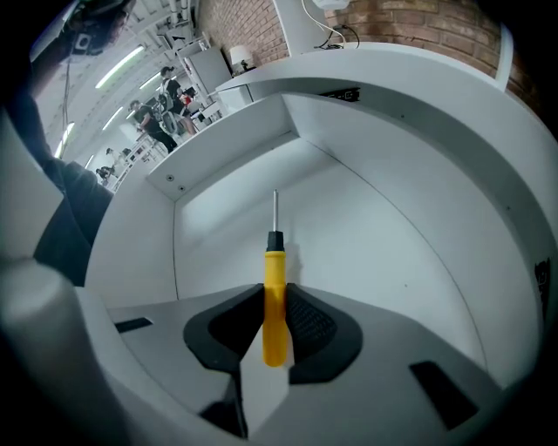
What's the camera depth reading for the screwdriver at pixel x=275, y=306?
Around 10.1 centimeters.
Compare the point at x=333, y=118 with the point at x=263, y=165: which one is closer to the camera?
The point at x=333, y=118 is nearer the lens.
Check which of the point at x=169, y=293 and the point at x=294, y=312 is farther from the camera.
The point at x=169, y=293 lies farther out.
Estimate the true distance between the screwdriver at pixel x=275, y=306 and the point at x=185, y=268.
Approximately 14.6 centimeters.
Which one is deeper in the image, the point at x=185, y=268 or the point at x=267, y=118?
The point at x=267, y=118, by depth.
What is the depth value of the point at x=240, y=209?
Looks like 18.0 centimeters.
